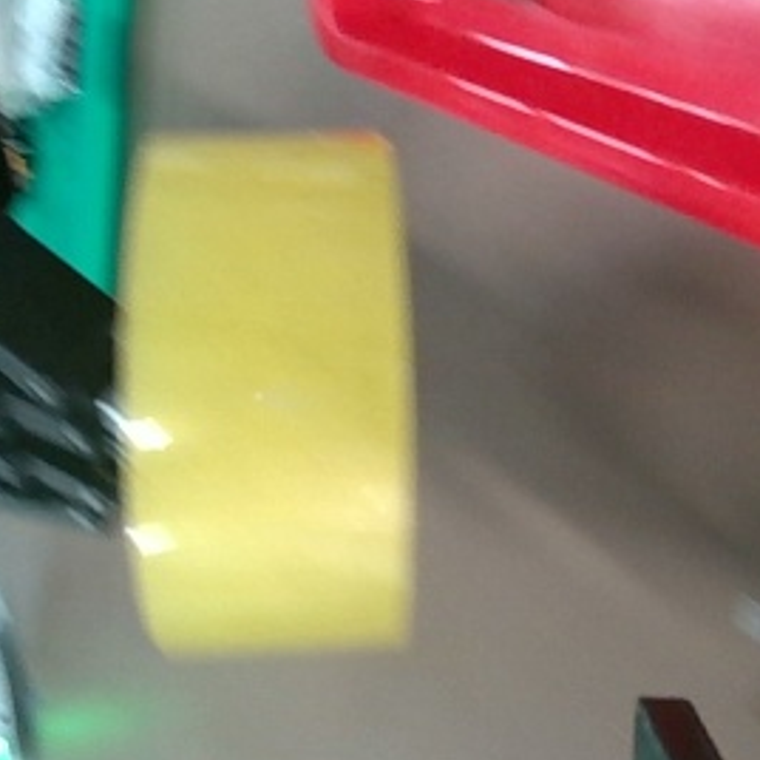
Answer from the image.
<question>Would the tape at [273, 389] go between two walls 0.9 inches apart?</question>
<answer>no</answer>
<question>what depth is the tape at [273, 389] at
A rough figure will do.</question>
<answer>roughly 0.20 metres</answer>
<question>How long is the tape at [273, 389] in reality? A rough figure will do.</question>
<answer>roughly 0.11 metres</answer>
